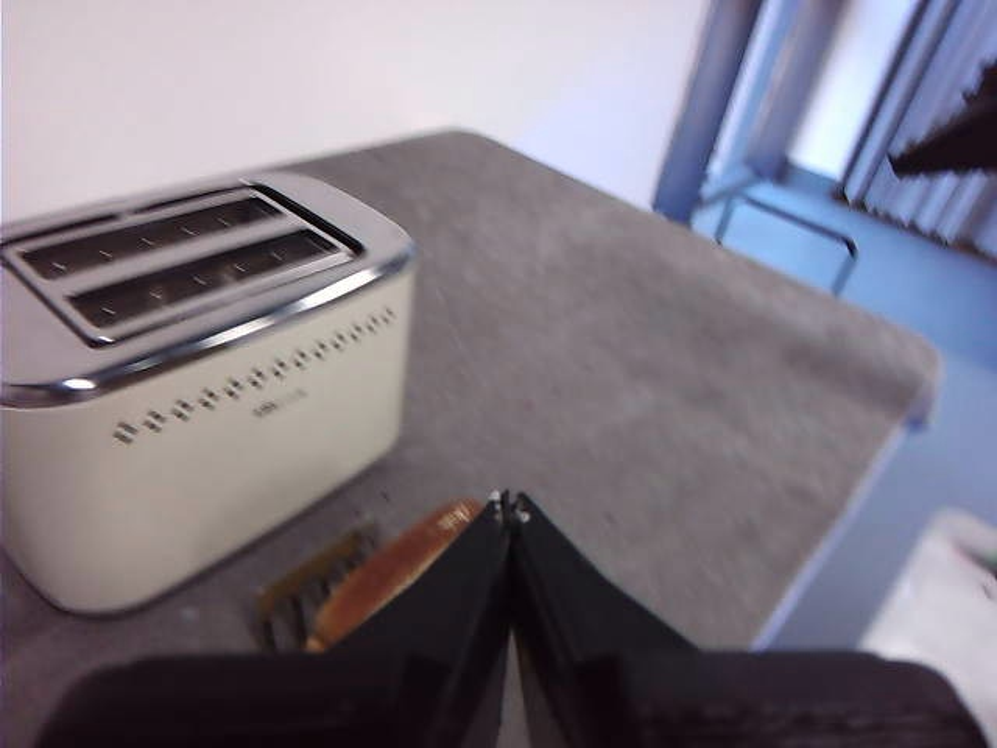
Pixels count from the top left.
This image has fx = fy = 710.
Operator: Is the rack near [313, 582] sitting left or right of the fingertips?
Robot: Left.
Operator: Looking at this frame, should the TCP go left to align with the bread? Answer yes or no.
Robot: Yes.
Operator: Looking at the gripper, is the toaster off to its left or its right?
Robot: Left.
Operator: How far should the end effector advance along its axis to be level with the toaster in millimetres?
Robot: Approx. 203 millimeters.
